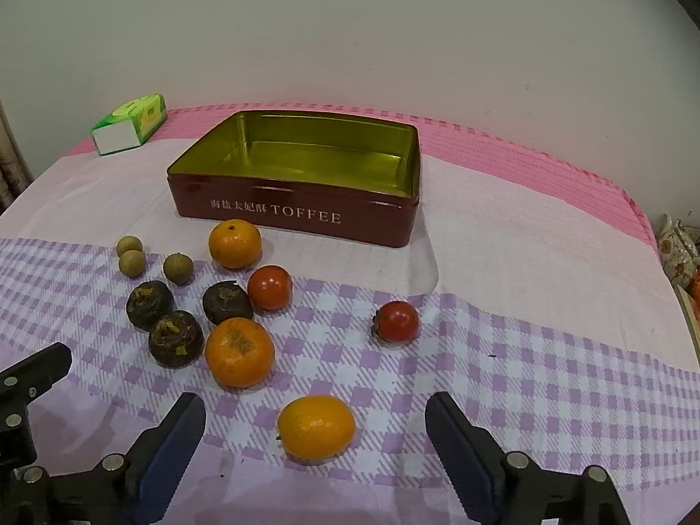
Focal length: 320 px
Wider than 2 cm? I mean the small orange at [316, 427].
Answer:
yep
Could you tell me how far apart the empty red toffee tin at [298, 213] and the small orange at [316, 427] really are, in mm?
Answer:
about 178 mm
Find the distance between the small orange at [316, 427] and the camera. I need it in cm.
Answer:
about 15.0 cm
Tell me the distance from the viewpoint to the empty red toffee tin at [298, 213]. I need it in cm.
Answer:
about 25.9 cm
